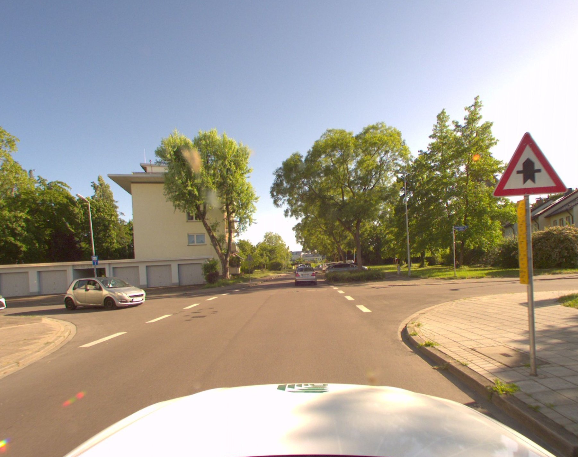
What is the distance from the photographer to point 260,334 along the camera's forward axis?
6884mm

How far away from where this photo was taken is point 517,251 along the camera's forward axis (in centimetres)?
2298

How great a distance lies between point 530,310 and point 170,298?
17.8 m

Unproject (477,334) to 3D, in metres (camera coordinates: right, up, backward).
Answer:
(3.54, -1.94, -5.53)

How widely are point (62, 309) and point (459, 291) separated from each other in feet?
61.7

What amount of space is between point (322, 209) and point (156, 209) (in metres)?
20.4

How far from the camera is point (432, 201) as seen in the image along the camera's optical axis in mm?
32631

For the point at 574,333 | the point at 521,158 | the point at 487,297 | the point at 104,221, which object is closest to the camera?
the point at 521,158

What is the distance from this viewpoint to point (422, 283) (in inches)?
745

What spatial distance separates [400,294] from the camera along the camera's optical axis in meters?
13.5

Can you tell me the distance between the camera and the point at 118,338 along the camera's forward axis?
7493 mm

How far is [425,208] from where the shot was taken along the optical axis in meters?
32.9

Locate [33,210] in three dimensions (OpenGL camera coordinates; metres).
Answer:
(-28.54, 1.88, -36.28)

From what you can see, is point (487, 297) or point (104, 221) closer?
point (487, 297)

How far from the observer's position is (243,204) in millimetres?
35271

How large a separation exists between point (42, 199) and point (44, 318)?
27449mm

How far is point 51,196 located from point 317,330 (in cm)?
3848

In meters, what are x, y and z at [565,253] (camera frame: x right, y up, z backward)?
(18.50, -1.66, -20.17)

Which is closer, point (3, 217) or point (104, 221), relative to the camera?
point (3, 217)

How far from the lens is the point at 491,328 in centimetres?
585

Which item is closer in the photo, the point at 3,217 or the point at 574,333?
the point at 574,333

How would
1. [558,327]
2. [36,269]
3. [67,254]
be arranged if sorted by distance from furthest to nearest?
[67,254] > [36,269] > [558,327]

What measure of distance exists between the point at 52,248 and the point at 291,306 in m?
34.9
